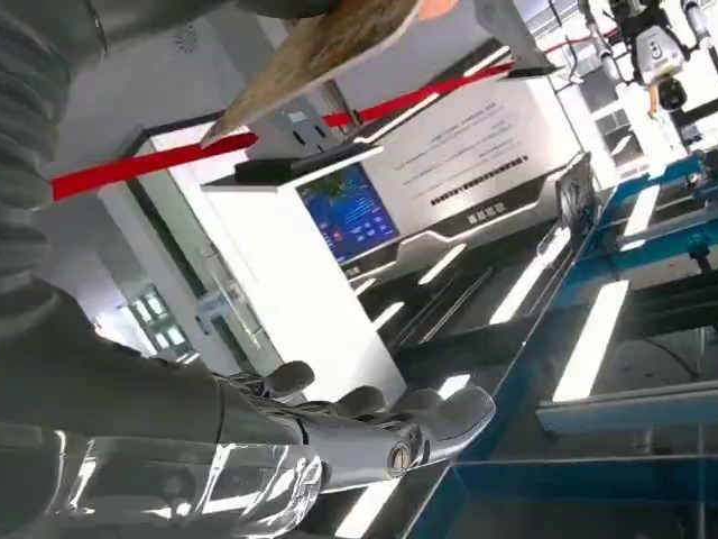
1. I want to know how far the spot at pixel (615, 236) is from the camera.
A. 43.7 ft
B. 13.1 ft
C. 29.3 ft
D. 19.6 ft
B
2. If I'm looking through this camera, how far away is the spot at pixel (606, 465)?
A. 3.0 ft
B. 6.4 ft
B
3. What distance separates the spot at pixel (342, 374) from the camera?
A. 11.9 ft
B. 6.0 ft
A
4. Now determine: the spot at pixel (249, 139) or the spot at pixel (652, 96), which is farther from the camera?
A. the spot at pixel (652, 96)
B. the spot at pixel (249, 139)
A
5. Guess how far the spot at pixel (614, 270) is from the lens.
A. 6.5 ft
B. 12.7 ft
B
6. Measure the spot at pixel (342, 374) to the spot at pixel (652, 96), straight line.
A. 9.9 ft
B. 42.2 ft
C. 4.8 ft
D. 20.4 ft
A
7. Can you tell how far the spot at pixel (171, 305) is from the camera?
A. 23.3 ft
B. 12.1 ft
B
